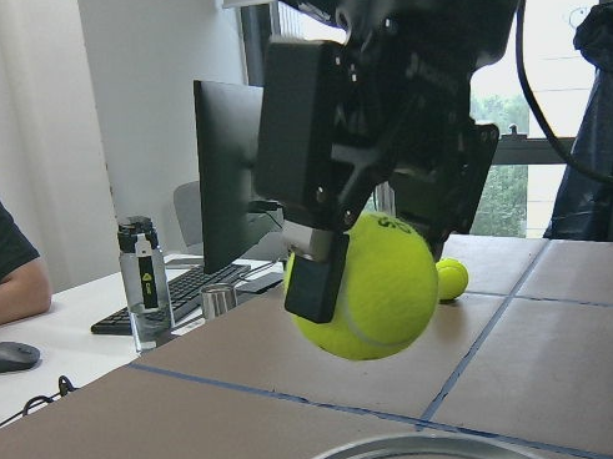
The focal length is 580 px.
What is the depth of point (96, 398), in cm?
64.8
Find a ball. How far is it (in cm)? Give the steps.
Position in the image: (453, 275)
Endpoints: (451, 258), (451, 299)
Size in the image = 299 − 258 = 41 px
True size ≈ 6.4 cm
Distance from the camera = focal length × true size ÷ size in the image = 580 × 6.4 ÷ 41 = 90.5 cm
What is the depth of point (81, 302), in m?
1.301
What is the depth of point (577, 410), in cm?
57.8
